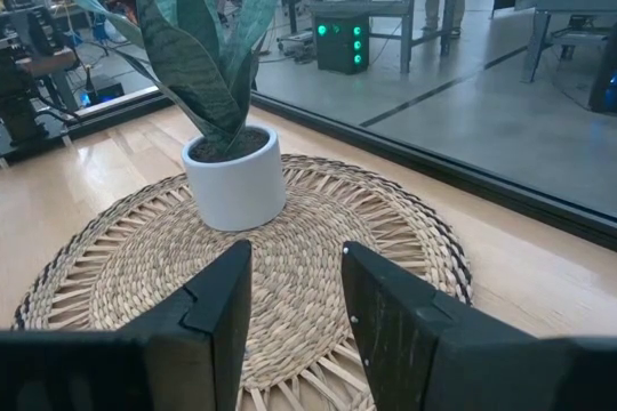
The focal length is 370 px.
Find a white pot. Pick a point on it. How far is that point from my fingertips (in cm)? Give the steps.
Where the fingertips would meet: at (297, 265), depth ≈ 10.9 cm
White pot: at (238, 186), depth ≈ 34.0 cm
Ahead = object depth − fingertip depth = 34.0 − 10.9 = 23.1 cm
Right of the fingertips ≈ -3.2 cm
Down from the fingertips ≈ -3.4 cm
Distance = √(ahead² + right² + down²) = √(23.1² + (-3.2)² + (-3.4)²) = 23.6 cm
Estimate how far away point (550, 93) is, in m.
2.18
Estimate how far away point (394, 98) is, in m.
2.48
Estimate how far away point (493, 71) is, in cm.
260.0
